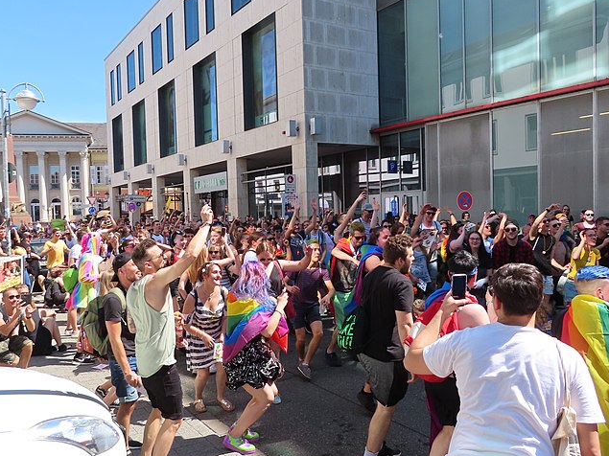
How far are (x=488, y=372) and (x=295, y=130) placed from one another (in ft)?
55.6

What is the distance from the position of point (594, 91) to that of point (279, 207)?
1304cm

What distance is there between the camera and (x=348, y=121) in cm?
1916

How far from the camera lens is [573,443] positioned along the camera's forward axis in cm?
214

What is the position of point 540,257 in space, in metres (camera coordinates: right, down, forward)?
(3.85, 0.48, 8.65)

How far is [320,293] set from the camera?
8408 mm

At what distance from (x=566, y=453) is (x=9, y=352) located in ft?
18.2

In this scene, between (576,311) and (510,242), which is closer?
(576,311)

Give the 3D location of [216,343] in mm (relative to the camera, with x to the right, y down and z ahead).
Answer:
(-948, 1240, 5559)

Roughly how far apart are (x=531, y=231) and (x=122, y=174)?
35.3 m

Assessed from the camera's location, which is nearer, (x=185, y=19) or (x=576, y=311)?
(x=576, y=311)

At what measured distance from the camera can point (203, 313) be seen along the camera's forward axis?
18.4 feet

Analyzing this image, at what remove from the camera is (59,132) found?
74.3 metres

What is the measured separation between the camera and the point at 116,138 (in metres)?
41.2

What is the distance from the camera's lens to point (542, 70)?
14.7 metres

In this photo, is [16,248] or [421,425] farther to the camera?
[16,248]

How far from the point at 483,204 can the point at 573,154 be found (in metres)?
2.91

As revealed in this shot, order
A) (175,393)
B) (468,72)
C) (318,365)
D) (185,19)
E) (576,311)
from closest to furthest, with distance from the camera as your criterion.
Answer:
(576,311), (175,393), (318,365), (468,72), (185,19)

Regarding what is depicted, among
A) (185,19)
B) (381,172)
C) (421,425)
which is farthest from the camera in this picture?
(185,19)

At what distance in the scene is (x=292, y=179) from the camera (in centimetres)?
1569

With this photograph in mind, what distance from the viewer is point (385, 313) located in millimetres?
4158

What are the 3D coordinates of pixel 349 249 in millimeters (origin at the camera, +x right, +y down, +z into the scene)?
(597, 287, 6965)

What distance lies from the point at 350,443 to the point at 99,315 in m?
2.59
